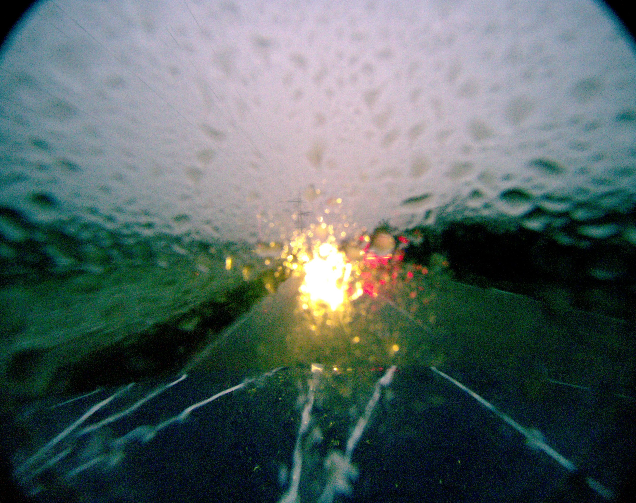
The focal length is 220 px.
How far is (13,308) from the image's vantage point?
20.0m

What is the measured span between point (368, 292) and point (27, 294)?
40.3 meters

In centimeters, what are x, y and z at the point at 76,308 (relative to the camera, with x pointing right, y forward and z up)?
(-2123, 1950, -475)

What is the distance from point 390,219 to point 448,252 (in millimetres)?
30231

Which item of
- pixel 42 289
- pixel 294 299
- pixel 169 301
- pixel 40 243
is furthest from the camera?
pixel 40 243

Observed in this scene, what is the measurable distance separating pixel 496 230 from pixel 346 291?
1082 centimetres

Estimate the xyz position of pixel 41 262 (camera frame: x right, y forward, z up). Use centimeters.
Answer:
(-5592, 4490, -181)

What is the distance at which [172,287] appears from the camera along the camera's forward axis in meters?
30.3

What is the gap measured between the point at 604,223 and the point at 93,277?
64.5 metres

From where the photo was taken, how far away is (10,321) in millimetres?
15959

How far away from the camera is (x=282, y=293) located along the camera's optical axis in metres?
9.13

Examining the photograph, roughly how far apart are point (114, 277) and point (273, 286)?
48289 mm

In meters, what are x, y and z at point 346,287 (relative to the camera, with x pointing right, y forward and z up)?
(1.21, 9.99, -1.48)

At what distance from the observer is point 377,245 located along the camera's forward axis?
44.3 metres

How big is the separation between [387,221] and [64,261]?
233 ft

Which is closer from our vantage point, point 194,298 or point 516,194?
point 516,194

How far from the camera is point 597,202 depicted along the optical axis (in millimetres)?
11207

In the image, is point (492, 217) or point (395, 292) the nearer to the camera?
point (395, 292)

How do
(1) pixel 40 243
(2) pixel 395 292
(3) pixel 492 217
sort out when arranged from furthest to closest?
(1) pixel 40 243, (3) pixel 492 217, (2) pixel 395 292

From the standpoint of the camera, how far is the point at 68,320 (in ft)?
53.3

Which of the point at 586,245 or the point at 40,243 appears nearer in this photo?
the point at 586,245

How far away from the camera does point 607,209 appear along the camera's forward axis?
11348 millimetres

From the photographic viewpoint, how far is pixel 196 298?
2212cm
